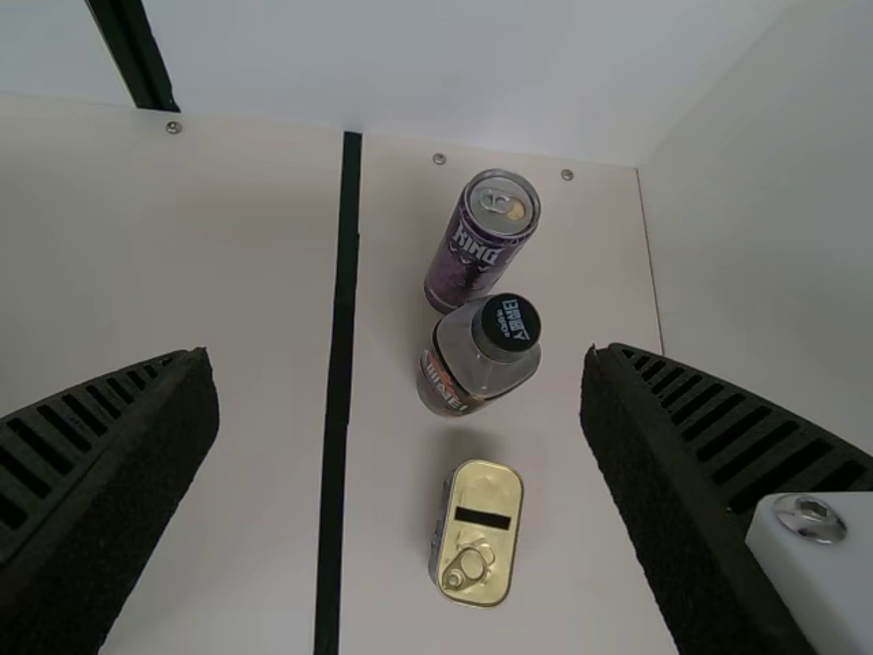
Prompt: Width of the can at (483, 240) please. (Unit: m) Number only.
Response: 0.054

Prompt: So how far away from us is the can at (483, 240) in this picture, in m? Number only.
Response: 0.366

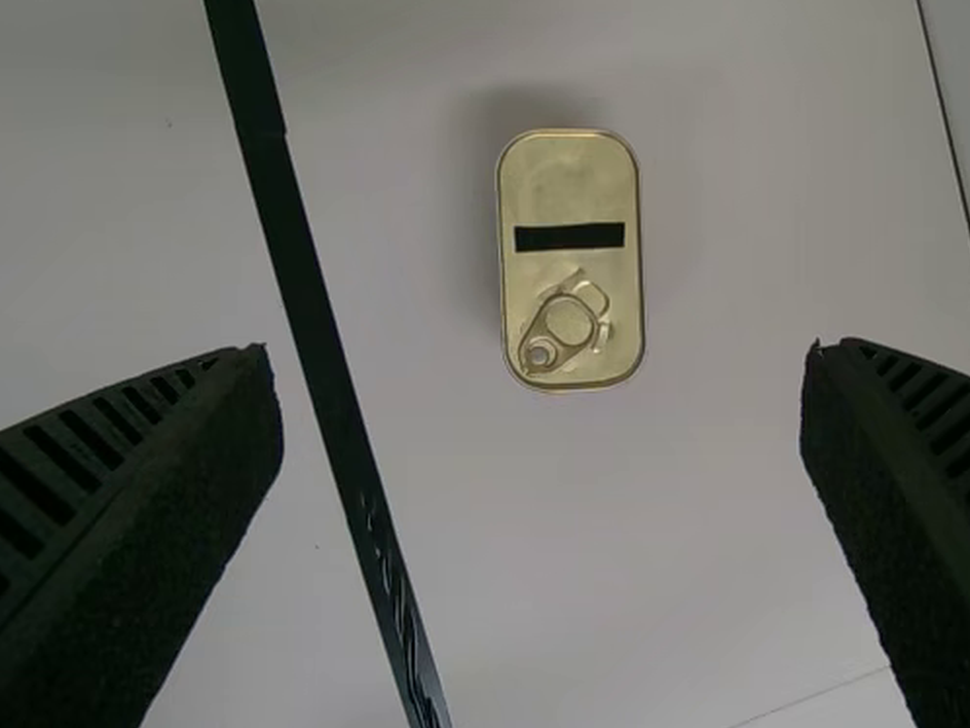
Prompt: Width of the tin at (571, 197) please. (Unit: m) Number only.
Response: 0.056

Prompt: So how far away from us is the tin at (571, 197) in this picture, in m? Number only.
Response: 0.298

